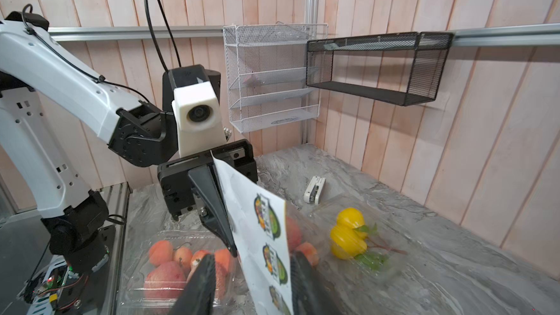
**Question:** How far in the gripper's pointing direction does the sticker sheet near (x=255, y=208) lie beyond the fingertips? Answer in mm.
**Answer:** 31 mm

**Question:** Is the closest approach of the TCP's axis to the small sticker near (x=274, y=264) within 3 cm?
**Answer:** Yes

